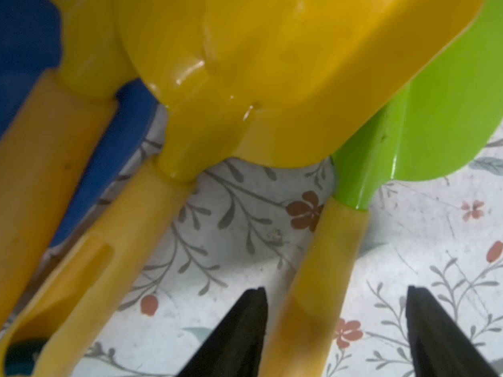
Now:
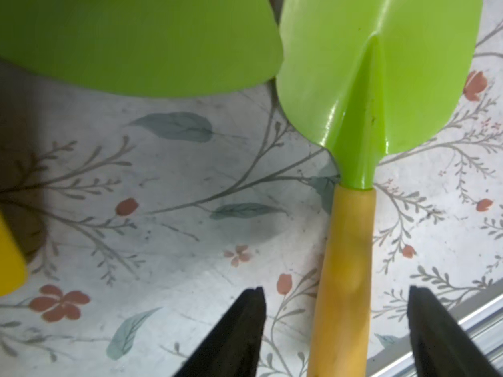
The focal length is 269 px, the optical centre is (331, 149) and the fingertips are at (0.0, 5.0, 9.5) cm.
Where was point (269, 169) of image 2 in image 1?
out of view
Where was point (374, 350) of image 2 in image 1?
out of view
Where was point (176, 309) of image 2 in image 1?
[397, 248]
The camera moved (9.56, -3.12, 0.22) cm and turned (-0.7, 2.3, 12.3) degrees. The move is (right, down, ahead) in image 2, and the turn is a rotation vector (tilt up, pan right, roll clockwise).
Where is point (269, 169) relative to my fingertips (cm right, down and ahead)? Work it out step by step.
Match in image 1: out of view, so can't triangulate
Depth by eye ~ 10.4 cm
Right of the camera = (x - centre x) * depth / focal length = (269 - 331) * 10.4 / 269 = -2.4 cm
Down from the camera = (y - centre y) * depth / focal length = (169 - 149) * 10.4 / 269 = 0.8 cm
From the fingertips = (right, down, depth) - fingertips = (-2.4, 0.8, 10.4) - (0.0, 5.0, 9.5) = (-2.4, -4.2, 0.9) cm
Would closing now pinch that exact spot? no
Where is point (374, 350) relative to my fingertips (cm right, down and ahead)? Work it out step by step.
Match in image 1: out of view, so can't triangulate
Depth by eye ~ 14.3 cm
Right of the camera ~ 2.3 cm
Down from the camera ~ 10.0 cm
From the fingertips = (right, down, depth) - fingertips = (2.3, 10.0, 14.3) - (0.0, 5.0, 9.5) = (2.3, 5.0, 4.8) cm
Would closing now pinch that exact spot? no
